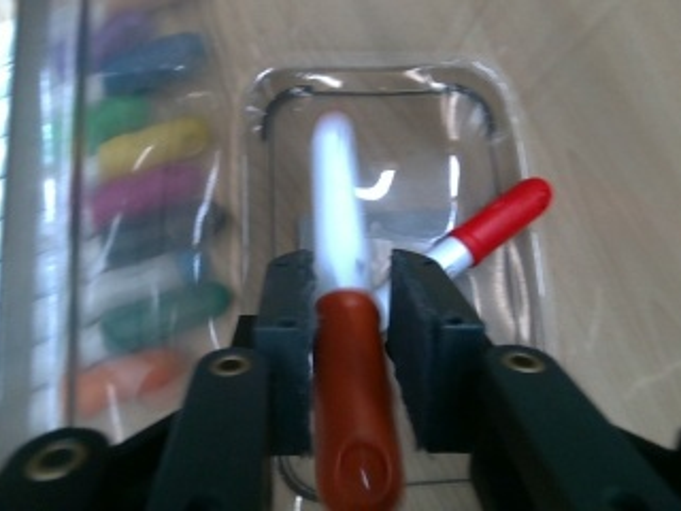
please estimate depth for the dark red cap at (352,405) Roughly 7.8 centimetres.
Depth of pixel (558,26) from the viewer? Depth: 22.7 centimetres.
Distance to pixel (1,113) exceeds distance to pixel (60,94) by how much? By about 11.1 centimetres.
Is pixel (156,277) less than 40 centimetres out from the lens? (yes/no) Yes
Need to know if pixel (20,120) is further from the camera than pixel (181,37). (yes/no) No
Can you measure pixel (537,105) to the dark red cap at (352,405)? Around 18.9 centimetres, point to point.
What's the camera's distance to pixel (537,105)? 21.7 centimetres, roughly.
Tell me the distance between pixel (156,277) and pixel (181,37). Straight line: 11.0 centimetres.
